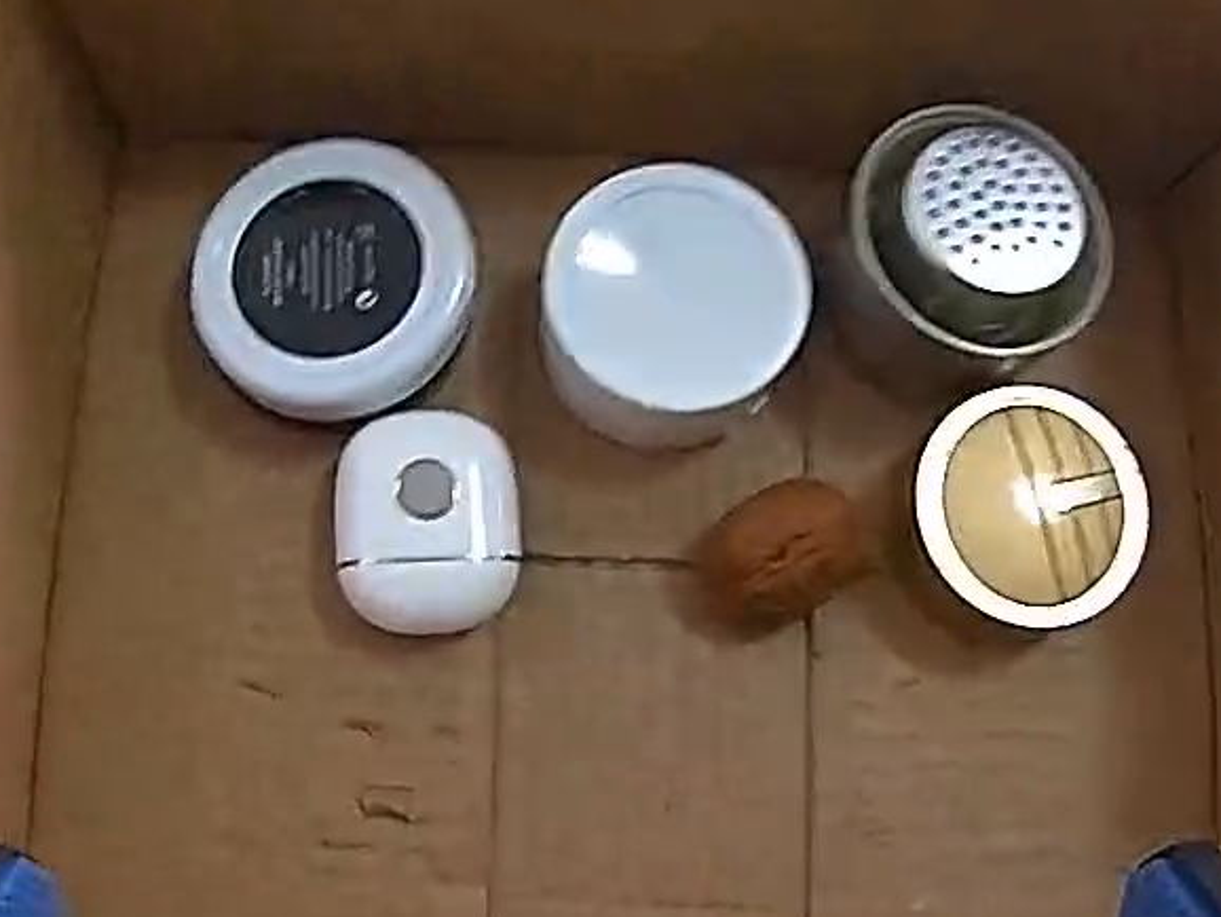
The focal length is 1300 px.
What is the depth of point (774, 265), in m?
0.31
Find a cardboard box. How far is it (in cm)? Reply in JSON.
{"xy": [579, 882], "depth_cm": 30.5}
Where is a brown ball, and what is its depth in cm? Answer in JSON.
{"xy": [780, 548], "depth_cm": 31.0}
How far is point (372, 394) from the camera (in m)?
0.31
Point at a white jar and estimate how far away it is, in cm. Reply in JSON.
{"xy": [674, 282], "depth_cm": 31.2}
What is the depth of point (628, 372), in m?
0.31
